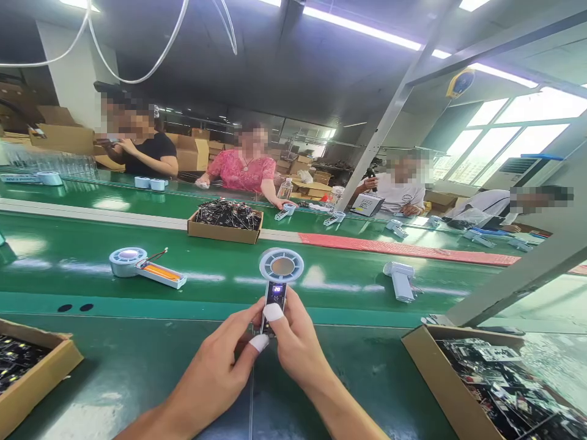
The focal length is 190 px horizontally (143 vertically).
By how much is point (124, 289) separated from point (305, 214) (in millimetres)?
1437

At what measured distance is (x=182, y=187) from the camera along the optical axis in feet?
4.026

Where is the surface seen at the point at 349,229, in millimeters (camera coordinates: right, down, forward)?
(354, 78, 1281)

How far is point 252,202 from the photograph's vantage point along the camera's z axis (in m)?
1.003

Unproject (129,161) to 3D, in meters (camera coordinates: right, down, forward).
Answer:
(-1.101, -0.521, 1.180)

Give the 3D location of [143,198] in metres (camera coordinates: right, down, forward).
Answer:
(-0.728, -0.141, 0.856)

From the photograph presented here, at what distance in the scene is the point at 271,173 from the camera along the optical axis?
110.8cm

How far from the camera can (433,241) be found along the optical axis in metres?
4.270

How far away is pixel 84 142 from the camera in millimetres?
1219

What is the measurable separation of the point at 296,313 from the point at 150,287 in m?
0.296

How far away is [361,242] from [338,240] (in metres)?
0.097

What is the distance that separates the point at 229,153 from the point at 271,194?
0.478 meters

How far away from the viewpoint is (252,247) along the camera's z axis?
1.868 feet

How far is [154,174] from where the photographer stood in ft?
4.203

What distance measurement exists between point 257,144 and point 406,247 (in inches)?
39.15

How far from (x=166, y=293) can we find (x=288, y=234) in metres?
0.453

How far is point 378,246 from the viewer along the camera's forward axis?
0.787 metres

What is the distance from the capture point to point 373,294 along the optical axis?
0.495 meters
